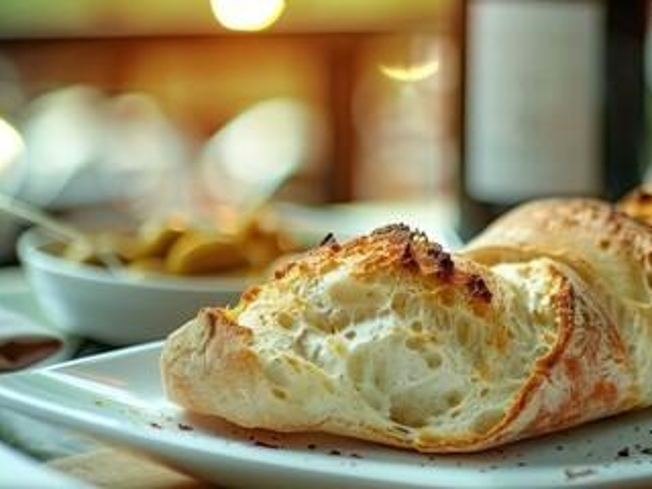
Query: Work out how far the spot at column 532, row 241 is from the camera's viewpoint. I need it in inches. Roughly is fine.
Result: 37 in
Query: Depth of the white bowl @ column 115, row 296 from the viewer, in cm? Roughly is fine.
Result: 103 cm
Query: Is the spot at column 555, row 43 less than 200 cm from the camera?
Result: yep
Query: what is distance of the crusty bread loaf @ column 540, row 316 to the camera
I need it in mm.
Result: 865 mm
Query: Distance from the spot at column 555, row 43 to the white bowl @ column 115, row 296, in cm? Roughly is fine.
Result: 25 cm
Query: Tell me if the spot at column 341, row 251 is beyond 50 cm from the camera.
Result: yep
